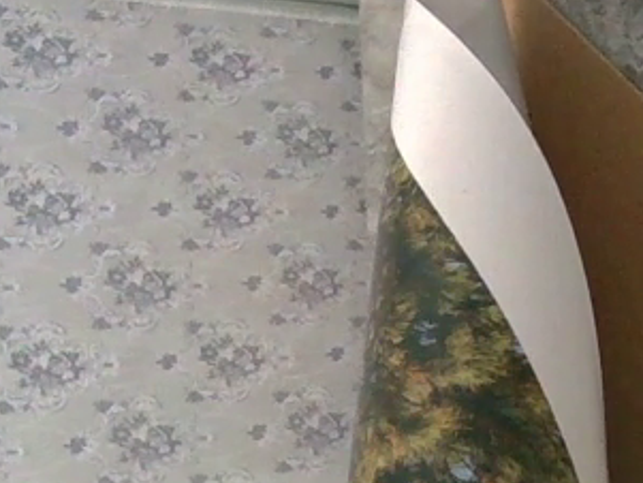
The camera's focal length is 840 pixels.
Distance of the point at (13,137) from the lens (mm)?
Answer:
approximately 651 mm
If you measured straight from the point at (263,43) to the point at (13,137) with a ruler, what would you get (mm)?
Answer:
approximately 200 mm
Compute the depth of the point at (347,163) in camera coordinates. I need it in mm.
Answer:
approximately 704 mm
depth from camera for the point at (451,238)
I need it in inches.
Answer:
approximately 4.0 in
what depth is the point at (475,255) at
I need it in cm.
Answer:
approximately 9.9 cm
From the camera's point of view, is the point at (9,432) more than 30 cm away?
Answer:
yes
